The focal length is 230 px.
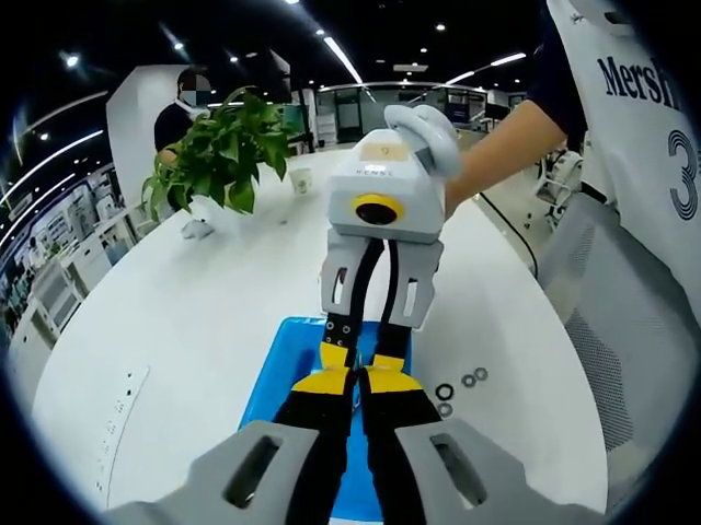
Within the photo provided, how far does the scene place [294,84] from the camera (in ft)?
4.70

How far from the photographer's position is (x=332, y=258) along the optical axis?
17.5 centimetres

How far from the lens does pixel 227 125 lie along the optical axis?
374 mm

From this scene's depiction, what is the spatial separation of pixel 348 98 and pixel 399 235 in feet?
21.74

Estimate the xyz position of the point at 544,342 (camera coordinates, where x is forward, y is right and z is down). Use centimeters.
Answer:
(20.2, 23.4, 9.7)

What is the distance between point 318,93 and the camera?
5.02 meters

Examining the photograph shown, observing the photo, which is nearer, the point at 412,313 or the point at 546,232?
the point at 412,313

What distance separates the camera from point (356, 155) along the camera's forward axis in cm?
11.6

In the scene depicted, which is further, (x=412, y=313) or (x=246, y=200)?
(x=246, y=200)

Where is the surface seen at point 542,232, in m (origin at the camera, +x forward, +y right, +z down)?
(1.814, 1.953, -0.332)

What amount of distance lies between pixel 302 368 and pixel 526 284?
13.26 inches

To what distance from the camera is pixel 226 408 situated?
183mm

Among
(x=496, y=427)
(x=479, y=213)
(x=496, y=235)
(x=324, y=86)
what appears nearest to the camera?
(x=496, y=427)

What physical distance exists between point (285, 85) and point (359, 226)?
1920 mm

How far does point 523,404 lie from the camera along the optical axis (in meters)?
0.15

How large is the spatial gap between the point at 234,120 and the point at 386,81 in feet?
20.86

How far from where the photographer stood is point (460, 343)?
231 mm
